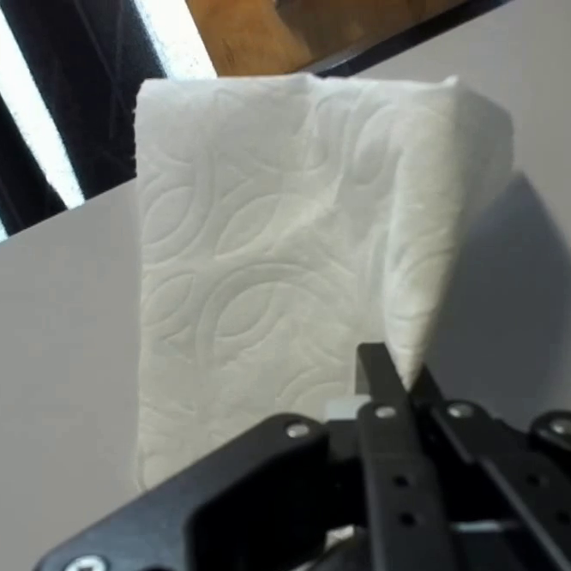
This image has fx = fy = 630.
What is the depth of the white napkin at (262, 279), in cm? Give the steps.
Real size: about 8.2 cm
Opposite edges: (142, 281), (448, 278)
Apparent size = sqrt((448 - 142)^2 + (281 - 278)^2) = 306 px
Depth = focal length * real size / apparent size = 630 * 8.2 / 306 = 16.9 cm
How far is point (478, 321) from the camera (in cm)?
19.9
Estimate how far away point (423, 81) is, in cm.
18.8
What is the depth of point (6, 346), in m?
0.214
